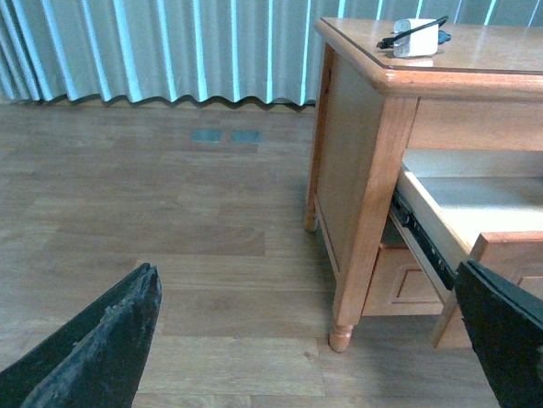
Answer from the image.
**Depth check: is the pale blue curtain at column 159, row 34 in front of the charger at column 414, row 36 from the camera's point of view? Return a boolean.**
false

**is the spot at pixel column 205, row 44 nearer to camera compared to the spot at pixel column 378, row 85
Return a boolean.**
false

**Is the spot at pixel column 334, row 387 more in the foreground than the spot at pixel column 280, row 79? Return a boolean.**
true

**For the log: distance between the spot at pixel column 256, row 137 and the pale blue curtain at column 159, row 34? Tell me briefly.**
Approximately 0.66 m.

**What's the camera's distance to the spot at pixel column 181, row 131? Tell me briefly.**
Looks like 1.54 m.

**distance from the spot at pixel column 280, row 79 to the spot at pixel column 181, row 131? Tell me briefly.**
I'd say 0.60 m.

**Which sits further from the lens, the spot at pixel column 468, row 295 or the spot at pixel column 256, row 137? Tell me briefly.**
It would be the spot at pixel column 256, row 137.

